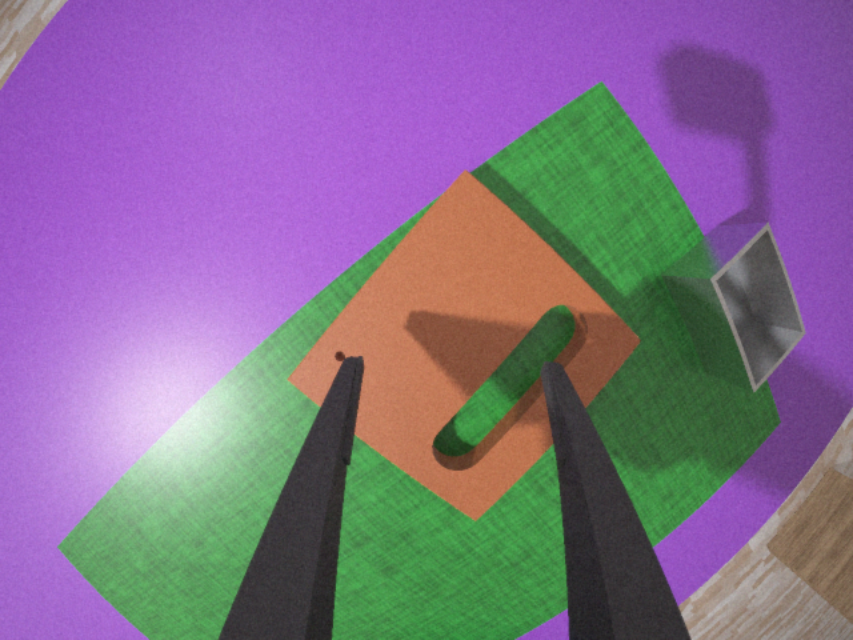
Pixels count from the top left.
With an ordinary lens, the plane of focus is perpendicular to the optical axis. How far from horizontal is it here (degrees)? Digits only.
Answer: 8
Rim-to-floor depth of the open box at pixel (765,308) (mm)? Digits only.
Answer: 38
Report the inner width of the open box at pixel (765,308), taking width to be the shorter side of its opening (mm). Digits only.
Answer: 44
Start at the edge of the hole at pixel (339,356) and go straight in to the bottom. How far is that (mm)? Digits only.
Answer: 4
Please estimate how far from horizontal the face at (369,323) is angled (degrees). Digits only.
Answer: 0
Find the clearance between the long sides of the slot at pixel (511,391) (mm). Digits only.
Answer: 24
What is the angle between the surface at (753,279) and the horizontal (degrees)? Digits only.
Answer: 90
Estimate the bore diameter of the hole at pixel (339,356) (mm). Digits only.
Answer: 4
